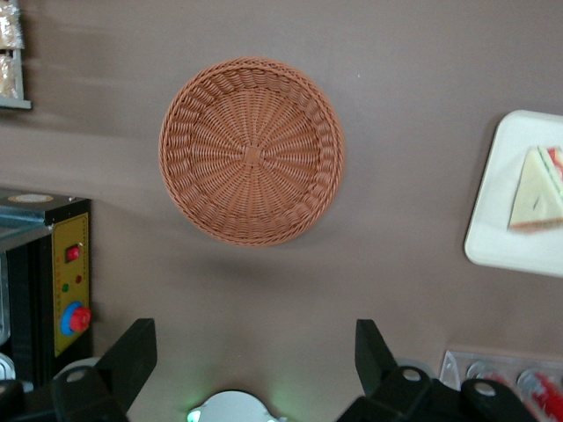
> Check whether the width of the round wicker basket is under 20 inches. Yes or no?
Yes.
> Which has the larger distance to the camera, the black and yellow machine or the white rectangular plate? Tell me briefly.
The more distant is the white rectangular plate.
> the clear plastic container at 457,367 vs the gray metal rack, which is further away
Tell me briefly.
Looks like the clear plastic container.
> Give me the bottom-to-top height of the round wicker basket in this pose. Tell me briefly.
Its top is 2.3 inches up.
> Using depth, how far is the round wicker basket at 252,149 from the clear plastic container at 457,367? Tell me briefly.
About 22.5 inches, straight-line.
